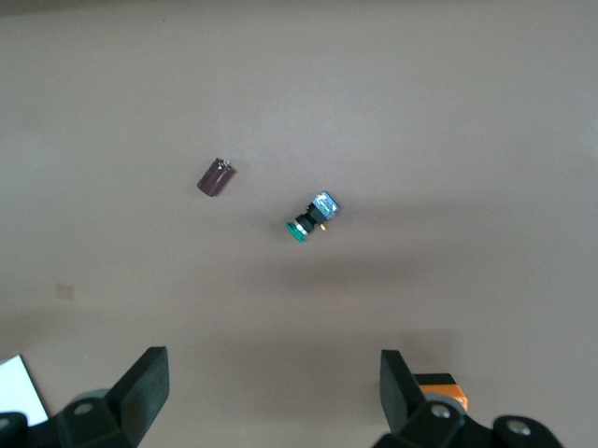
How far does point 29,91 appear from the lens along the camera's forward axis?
0.536 metres

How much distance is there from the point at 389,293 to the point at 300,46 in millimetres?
386

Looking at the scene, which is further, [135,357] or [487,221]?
[135,357]

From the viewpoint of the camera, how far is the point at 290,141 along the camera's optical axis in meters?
0.527

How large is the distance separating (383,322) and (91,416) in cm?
50.8

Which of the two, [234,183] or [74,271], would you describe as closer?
[234,183]

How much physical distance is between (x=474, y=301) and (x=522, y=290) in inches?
2.90

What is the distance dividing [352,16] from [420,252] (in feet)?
1.150

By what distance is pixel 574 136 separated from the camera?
506mm

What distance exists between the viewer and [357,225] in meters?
0.542

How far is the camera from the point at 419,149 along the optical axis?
52.0 cm

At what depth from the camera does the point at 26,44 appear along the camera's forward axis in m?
0.526

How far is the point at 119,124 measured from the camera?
0.537 meters

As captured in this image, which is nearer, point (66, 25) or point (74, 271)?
point (66, 25)

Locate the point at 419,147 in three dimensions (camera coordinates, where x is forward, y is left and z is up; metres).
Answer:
(0.519, -0.169, 0.113)

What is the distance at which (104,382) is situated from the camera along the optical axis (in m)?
0.607

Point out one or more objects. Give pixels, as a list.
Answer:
- orange box (440, 388)

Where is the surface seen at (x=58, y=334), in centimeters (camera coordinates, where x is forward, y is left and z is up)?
(59.6, 40.5, -18.2)
